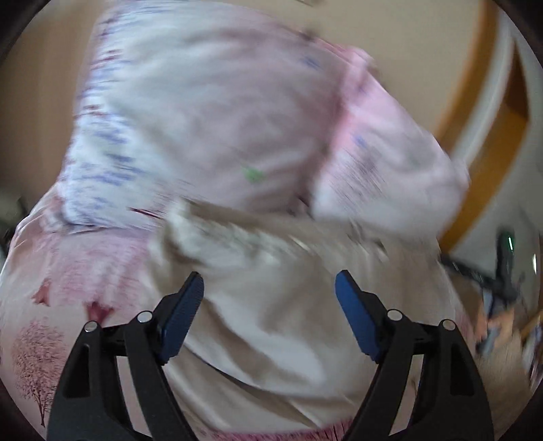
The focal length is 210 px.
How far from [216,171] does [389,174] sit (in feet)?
1.142

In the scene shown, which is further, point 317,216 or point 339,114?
point 317,216

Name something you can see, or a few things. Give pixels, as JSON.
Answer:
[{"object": "bed sheet", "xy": [44, 339]}, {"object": "dark stand", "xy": [506, 271]}, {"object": "large pale garment", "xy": [272, 322]}]

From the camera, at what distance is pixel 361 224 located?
1.400 feet

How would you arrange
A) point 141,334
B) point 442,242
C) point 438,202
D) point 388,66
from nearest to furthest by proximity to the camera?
point 141,334, point 388,66, point 438,202, point 442,242

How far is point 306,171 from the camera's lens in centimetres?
39.8

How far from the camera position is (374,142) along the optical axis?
0.360 metres

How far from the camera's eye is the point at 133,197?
0.821ft

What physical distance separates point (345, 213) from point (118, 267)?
422 mm

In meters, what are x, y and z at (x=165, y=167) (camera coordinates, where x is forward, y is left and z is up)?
(0.251, 0.142, 0.073)

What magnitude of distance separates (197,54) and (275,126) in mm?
163

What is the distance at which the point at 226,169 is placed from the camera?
28.6 cm

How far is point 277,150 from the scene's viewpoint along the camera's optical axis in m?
0.315

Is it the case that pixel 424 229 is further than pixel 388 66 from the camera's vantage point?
Yes

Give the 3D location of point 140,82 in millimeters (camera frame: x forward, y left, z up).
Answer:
(200, 181, 193)

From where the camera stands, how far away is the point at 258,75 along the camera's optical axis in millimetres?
244

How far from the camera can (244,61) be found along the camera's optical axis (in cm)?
22.7

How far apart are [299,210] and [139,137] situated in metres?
0.319
